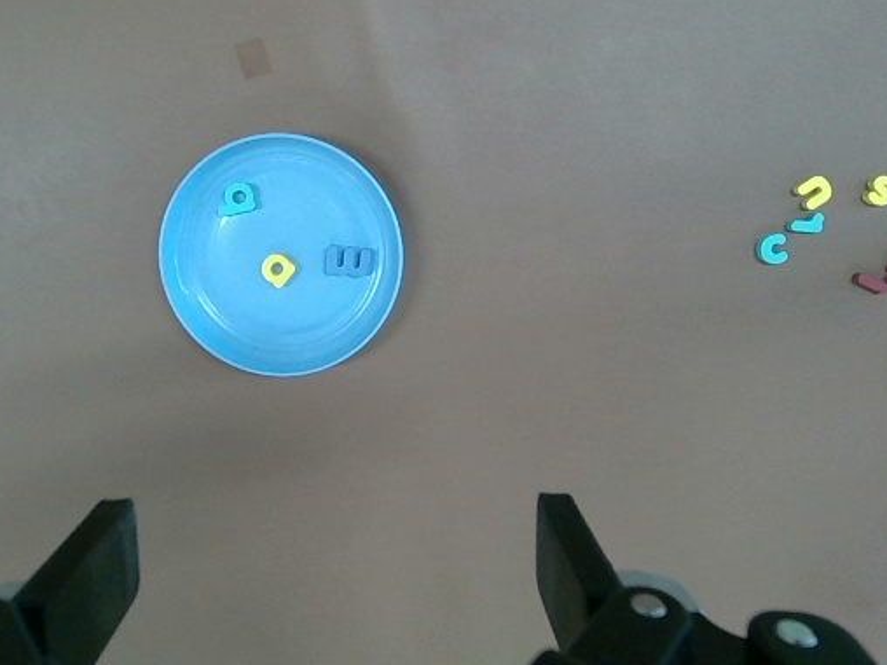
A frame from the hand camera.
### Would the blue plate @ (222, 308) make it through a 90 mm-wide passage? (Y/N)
N.

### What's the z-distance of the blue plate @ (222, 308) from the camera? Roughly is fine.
~57 cm.

